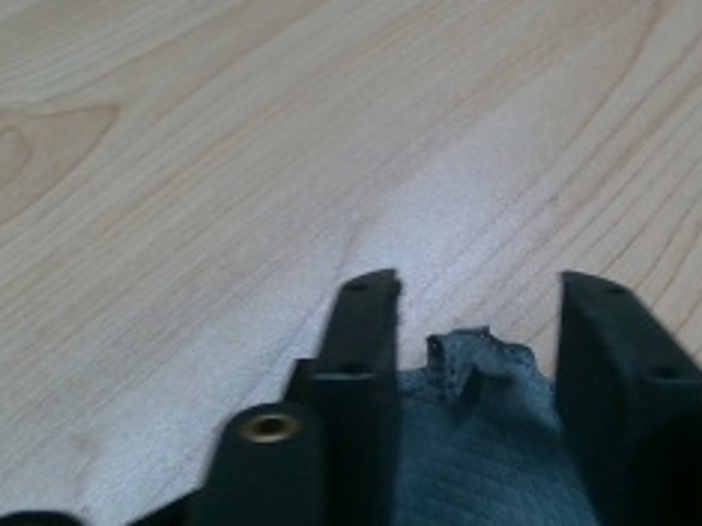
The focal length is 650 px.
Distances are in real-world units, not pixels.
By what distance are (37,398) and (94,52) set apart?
0.287 ft

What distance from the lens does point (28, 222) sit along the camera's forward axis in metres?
0.141

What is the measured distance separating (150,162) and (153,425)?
0.060 metres

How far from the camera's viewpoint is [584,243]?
0.440ft

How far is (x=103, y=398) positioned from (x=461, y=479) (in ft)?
0.224

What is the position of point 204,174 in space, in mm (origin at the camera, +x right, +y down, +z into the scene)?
(-32, -19, 146)

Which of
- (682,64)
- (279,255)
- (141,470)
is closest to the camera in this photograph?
(141,470)

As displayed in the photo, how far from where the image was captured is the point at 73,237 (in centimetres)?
13.9

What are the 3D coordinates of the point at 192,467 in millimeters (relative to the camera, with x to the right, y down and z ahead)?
(-28, 36, 115)

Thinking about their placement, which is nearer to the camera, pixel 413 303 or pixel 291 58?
pixel 413 303

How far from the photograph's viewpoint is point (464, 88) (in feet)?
0.516

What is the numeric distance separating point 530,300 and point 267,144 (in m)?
0.068

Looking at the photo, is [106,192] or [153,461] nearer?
[153,461]

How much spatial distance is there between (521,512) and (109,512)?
0.069 meters

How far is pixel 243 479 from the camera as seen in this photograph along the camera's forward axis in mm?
61

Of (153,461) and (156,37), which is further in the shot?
(156,37)

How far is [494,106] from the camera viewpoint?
0.154m

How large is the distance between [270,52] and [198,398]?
3.49 inches

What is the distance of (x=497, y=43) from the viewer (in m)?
0.164

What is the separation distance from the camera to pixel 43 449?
11.8cm

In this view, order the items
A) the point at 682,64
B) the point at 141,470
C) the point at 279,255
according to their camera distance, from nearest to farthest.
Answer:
1. the point at 141,470
2. the point at 279,255
3. the point at 682,64

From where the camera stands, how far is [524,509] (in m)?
0.091

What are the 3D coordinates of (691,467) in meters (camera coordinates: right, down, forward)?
(0.038, 0.023, 0.067)
